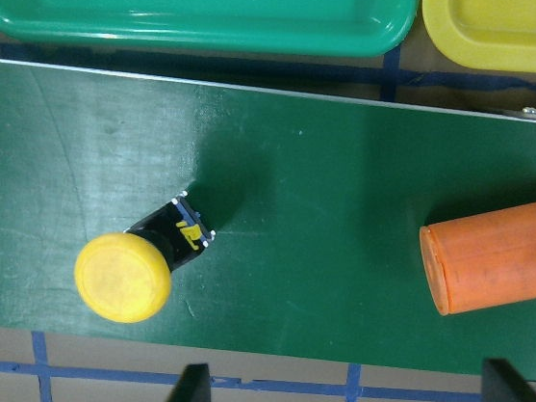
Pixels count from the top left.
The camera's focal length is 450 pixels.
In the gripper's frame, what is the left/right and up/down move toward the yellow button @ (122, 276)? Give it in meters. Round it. left 0.09 meters and up 0.03 meters
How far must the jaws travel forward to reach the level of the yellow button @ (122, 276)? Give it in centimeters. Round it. 3 centimeters
